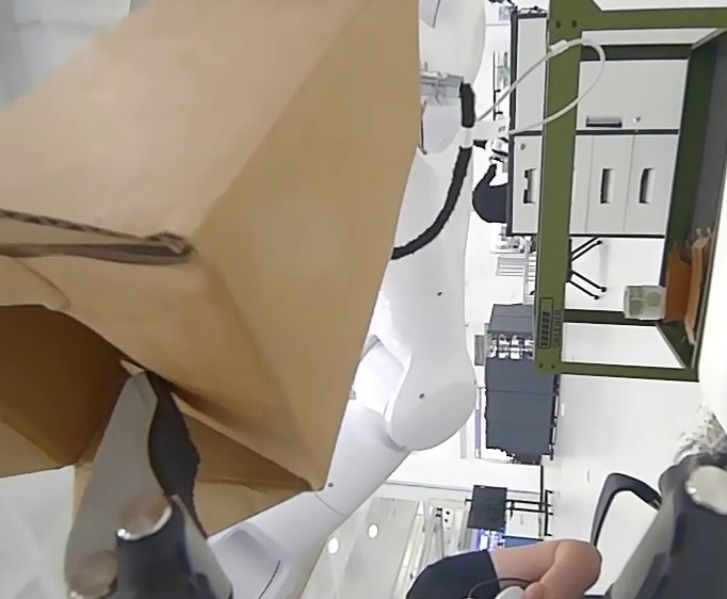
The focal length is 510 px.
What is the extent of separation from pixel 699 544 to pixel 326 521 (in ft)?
1.569

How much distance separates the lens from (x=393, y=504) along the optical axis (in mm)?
5409

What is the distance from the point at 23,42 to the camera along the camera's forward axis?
3.465 m

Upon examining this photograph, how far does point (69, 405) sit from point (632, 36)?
3.161 feet

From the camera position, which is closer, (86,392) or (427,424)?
(86,392)

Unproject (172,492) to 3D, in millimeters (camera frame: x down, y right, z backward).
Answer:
(34, -34, -95)

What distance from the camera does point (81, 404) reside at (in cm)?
15.8

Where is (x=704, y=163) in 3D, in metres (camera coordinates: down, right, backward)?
(-0.266, 0.637, -0.865)

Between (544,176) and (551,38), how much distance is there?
20.0cm

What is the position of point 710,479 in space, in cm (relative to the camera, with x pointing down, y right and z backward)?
(2.9, 5.6, -7.1)

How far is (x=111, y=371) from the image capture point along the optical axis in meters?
0.166

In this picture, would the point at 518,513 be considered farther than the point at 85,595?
Yes

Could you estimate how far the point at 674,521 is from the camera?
6.9 cm

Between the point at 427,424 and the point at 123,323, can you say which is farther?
the point at 427,424

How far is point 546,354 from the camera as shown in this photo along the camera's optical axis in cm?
87.4

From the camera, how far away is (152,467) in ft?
0.314

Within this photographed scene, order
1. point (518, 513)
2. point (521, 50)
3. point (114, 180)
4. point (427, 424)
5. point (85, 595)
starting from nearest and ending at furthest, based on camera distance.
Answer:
point (85, 595)
point (114, 180)
point (427, 424)
point (521, 50)
point (518, 513)

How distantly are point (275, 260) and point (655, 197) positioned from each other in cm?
144.7

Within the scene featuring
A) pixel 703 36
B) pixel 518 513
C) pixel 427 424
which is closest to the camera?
pixel 427 424

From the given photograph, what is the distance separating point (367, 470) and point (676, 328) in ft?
2.421

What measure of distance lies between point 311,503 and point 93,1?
4100 millimetres

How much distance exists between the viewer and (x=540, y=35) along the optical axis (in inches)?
48.03

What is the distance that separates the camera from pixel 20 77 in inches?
139.85
